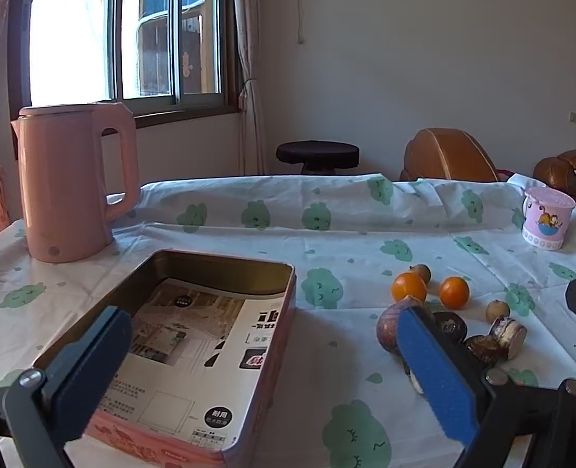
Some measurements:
<question>How far is the spot at pixel (205,13) from the spot at pixel (520,133)? (in feet) Reply in plain English.</question>
<answer>A straight line from the spot at pixel (205,13) to the spot at pixel (520,133) would be 8.8 ft long.</answer>
<question>Is distance camera to the spot at pixel (68,44) smaller than 1.2 ft? Answer yes or no.</question>
<answer>no</answer>
<question>If you measured straight from the spot at pixel (210,5) to the spot at pixel (68,44) with a ruler, what would you get? (in feet) Reply in plain English.</question>
<answer>Measured point to point, the spot at pixel (210,5) and the spot at pixel (68,44) are 4.5 ft apart.</answer>
<question>depth from camera for the spot at pixel (210,5)
(in feet) Reply in plain English.</question>
<answer>The image puts the spot at pixel (210,5) at a depth of 6.2 ft.</answer>
<question>How far away from the viewer does the spot at pixel (205,13) sit? (in feet) Reply in plain English.</question>
<answer>The camera is separated from the spot at pixel (205,13) by 6.3 ft.</answer>
